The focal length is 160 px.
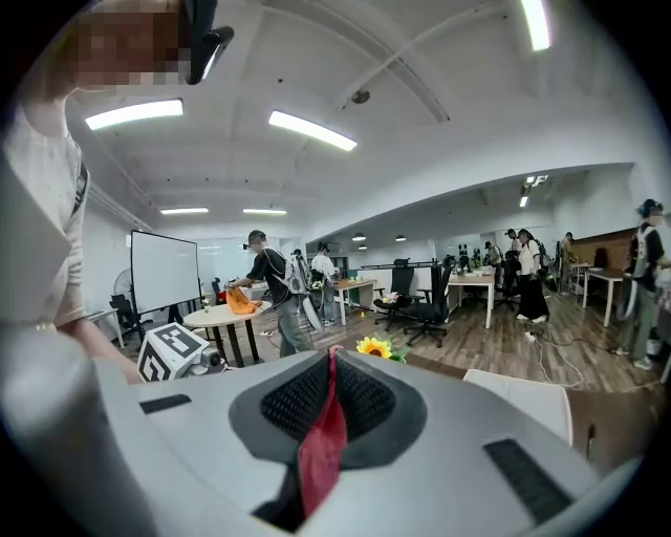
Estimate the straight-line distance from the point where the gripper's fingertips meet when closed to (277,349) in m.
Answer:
2.384

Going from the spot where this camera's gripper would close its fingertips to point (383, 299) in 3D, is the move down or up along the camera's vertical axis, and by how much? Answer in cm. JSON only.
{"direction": "down", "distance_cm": 40.4}

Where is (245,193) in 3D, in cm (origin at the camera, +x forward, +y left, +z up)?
(406.6, 262.9, 236.5)

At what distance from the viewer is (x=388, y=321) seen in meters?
2.781

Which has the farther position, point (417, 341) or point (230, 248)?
point (230, 248)

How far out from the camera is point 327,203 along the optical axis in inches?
173.57

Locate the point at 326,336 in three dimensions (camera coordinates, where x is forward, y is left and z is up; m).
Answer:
(2.456, 0.126, -1.020)

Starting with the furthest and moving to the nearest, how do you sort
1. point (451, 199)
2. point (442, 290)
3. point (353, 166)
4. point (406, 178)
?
point (451, 199), point (353, 166), point (406, 178), point (442, 290)

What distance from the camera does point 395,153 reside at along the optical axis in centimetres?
248.4

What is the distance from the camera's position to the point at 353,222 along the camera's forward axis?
12.324 ft

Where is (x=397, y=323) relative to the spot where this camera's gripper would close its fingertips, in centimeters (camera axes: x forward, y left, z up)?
(249.9, -112.1, -83.5)

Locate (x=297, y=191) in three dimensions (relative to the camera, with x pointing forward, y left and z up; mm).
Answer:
(4524, 1151, 2530)

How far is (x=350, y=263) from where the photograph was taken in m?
5.623

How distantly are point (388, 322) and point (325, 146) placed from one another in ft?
12.152

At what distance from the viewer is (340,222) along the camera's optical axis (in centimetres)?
417.7

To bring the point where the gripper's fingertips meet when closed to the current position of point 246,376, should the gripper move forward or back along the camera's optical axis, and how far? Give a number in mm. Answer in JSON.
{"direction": "back", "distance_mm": 47}

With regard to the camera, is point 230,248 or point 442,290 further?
point 230,248

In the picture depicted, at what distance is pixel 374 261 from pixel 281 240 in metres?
3.370

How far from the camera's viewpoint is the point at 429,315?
1830 mm

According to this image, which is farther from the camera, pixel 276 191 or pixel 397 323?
pixel 276 191

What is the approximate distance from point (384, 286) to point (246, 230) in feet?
14.658

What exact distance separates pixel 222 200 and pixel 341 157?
12.362ft

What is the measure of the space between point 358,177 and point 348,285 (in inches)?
98.15

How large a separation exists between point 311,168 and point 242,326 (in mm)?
3937

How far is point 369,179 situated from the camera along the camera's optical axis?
310.8cm

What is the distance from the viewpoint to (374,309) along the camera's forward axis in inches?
132.42

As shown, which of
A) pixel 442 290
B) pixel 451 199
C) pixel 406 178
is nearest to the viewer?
pixel 442 290
